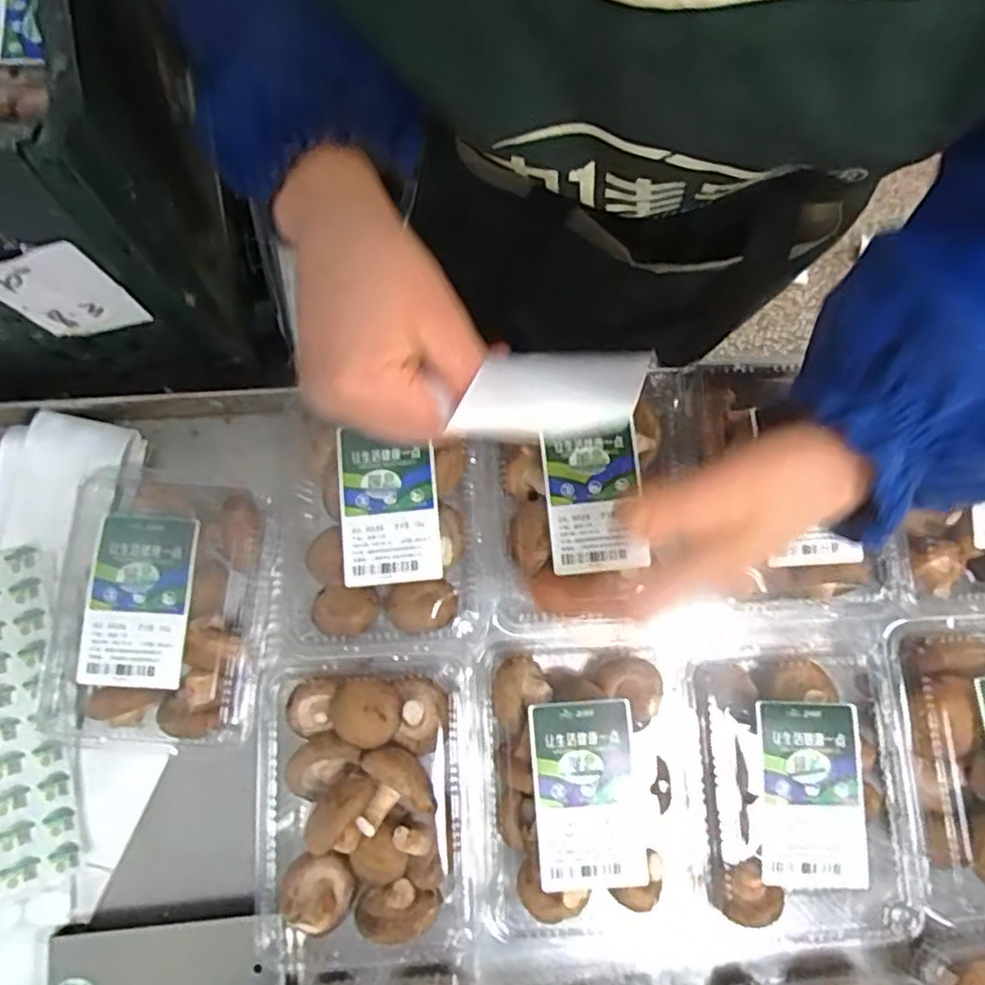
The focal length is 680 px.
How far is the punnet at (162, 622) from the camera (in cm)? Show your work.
Edges: (153, 471), (153, 742)
Real size ≈ 17.4 cm
Size in pixels = 742 - 471 = 271 px
Depth = focal length · real size / size in pixels = 680 · 17.4 / 271 = 43.7 cm
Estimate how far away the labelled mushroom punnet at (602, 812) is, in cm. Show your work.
Edges: (594, 654), (592, 933)
Real size ≈ 17.1 cm
Size in pixels = √((594 - 592)² + (933 - 654)²) = 279 px
Depth = focal length · real size / size in pixels = 680 · 17.1 / 279 = 41.7 cm
